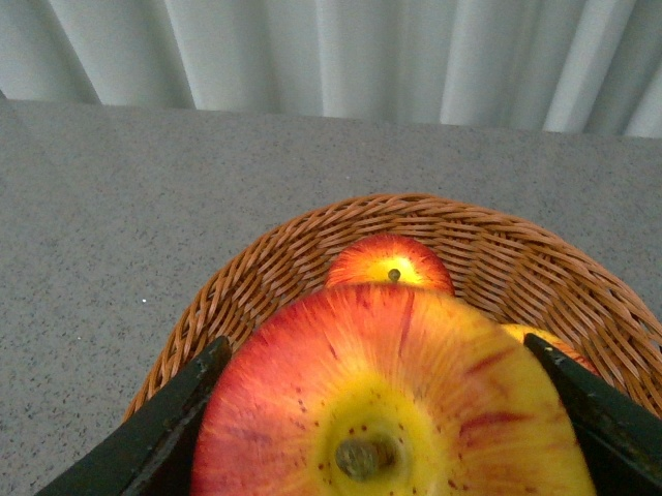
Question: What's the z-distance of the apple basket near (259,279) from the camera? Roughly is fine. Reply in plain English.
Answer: Roughly 10 inches.

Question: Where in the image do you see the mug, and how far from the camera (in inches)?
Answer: No mug in view, so I can't say.

